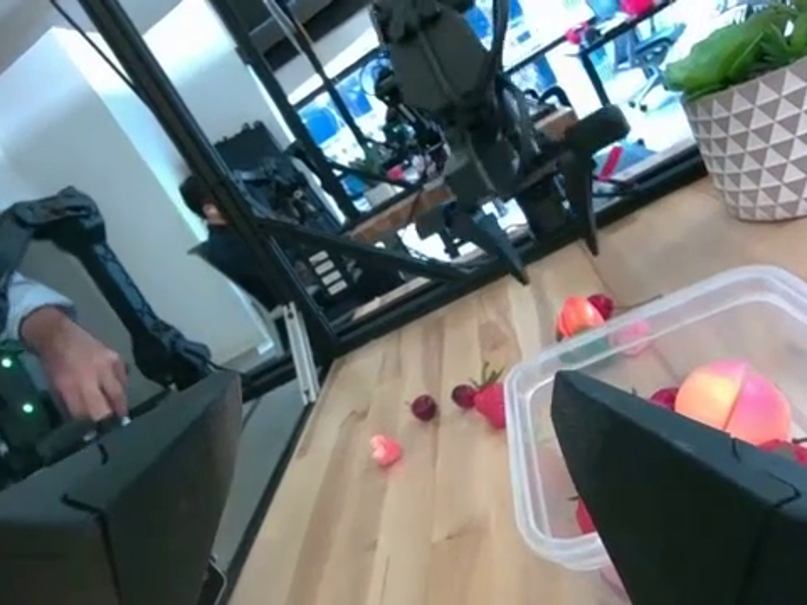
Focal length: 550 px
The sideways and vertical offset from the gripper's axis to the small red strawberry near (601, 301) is 0.208 m right and 0.116 m down.
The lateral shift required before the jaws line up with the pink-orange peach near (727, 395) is 0.172 m right.
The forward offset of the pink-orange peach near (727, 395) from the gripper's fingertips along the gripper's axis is 0.141 m.
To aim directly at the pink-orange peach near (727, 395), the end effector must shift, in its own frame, down.
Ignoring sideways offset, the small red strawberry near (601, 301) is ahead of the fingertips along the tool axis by 0.370 m.
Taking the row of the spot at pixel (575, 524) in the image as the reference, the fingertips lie above it.
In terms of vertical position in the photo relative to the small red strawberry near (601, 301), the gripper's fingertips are further down.
